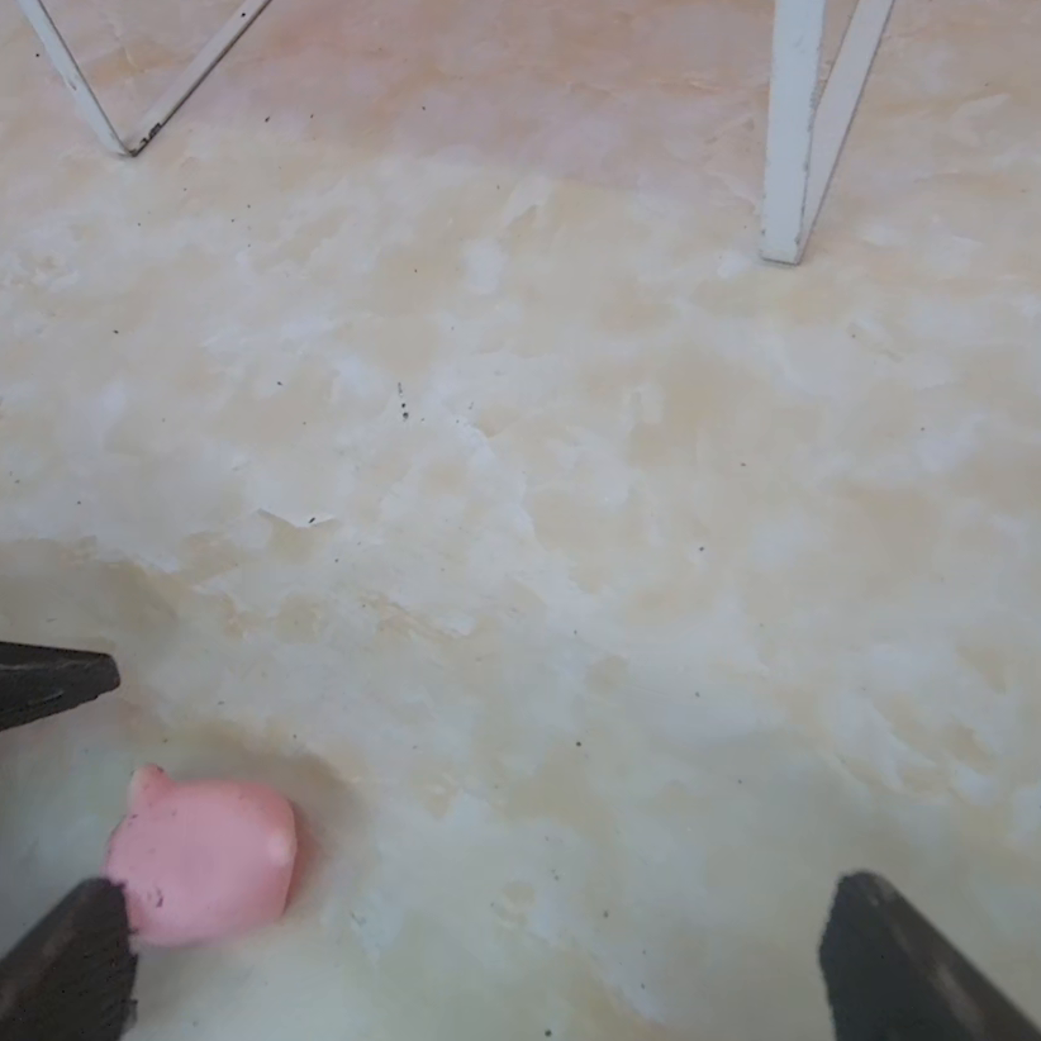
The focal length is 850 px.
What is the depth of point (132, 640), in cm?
24.4
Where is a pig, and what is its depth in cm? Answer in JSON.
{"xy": [209, 858], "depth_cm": 18.7}
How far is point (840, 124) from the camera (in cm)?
29.2
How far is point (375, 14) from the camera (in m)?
0.397
